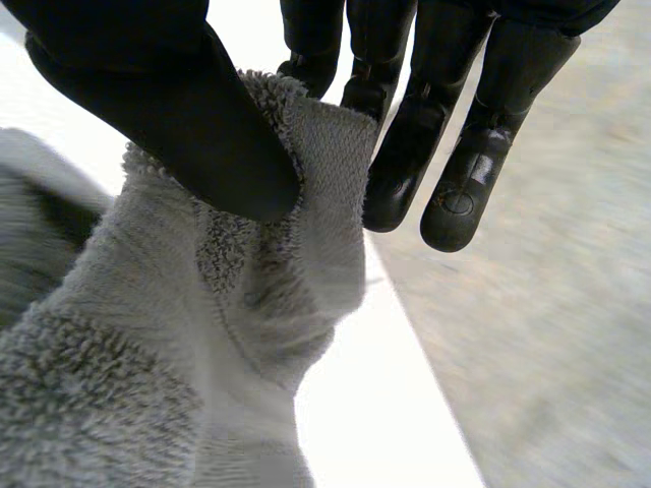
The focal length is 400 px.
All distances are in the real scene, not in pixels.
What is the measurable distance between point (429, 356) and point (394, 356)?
0.093m

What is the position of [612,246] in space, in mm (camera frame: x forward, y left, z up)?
(529, -388, -8)

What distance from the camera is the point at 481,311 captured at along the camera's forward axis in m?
0.594

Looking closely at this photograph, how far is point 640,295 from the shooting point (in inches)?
19.45

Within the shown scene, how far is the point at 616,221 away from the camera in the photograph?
0.537 m

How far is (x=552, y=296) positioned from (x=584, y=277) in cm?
4.7

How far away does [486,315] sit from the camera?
588mm

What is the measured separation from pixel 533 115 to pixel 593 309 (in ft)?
1.080

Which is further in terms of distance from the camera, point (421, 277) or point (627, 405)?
point (421, 277)

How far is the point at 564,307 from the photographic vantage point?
0.536 m

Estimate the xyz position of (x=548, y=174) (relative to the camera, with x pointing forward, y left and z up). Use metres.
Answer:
(0.611, -0.348, 0.102)

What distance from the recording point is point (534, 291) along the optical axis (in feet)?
1.850

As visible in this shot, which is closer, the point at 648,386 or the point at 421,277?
the point at 648,386

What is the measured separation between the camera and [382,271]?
698mm

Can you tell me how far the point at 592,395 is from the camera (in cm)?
48.5

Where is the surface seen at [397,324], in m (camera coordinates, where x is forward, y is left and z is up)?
(0.613, -0.115, -0.129)

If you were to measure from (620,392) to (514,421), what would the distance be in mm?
128

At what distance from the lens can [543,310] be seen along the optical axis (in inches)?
21.58

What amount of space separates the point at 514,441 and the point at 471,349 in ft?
0.417

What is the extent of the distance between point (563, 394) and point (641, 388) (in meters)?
0.081
